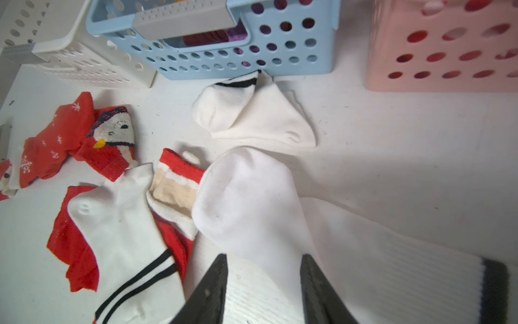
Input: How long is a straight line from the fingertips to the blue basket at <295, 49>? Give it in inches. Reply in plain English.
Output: The separation between the fingertips and the blue basket at <295, 49> measures 5.4 in.
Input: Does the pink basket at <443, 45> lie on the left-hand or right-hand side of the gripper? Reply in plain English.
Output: To bring the tool in line with the pink basket at <443, 45>, nudge it right.
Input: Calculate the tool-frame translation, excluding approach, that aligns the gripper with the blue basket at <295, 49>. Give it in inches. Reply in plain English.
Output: The alignment correction needed for the blue basket at <295, 49> in the gripper frame is 1.0 in right and 3.8 in up.
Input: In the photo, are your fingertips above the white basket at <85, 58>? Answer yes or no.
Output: No.
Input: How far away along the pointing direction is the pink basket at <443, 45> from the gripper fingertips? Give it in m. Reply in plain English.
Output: Along the tool axis, the pink basket at <443, 45> sits beyond the tool tip by 0.047 m.
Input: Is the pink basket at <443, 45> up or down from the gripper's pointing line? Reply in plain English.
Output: In the end effector's frame, the vertical direction toward the pink basket at <443, 45> is up.
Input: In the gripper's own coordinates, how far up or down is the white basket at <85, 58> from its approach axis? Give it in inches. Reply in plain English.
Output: For the arm to point straight at the white basket at <85, 58>, its up/down shift in the gripper's frame is 3.6 in up.
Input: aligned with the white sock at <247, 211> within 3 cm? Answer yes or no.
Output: Yes
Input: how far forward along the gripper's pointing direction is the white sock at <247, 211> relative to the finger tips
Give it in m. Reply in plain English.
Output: Projected onto the approach axis, the distance from the fingertips to the white sock at <247, 211> comes to 0.051 m.
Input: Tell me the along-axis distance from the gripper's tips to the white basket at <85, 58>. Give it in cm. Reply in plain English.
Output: Projected onto the approach axis, the distance from the fingertips to the white basket at <85, 58> comes to 14.6 cm.
